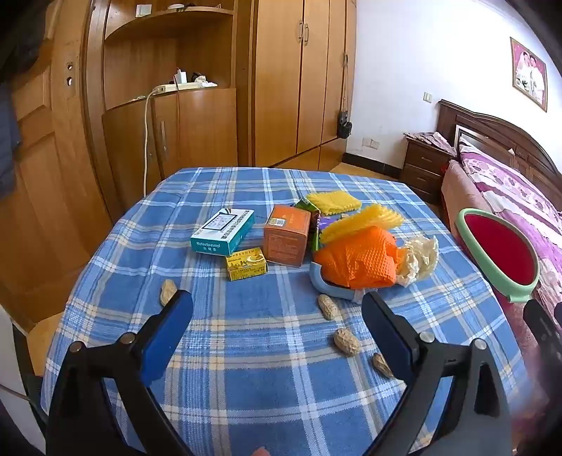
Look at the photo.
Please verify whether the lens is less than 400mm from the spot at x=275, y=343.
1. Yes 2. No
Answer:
1
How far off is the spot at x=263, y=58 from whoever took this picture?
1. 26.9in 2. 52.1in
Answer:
1
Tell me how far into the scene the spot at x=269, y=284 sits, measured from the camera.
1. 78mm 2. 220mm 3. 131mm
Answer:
2
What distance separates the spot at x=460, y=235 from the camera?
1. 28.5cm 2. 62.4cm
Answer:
1
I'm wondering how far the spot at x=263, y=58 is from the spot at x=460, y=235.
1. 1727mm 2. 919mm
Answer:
2
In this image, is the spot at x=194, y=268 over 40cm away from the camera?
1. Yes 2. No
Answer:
2
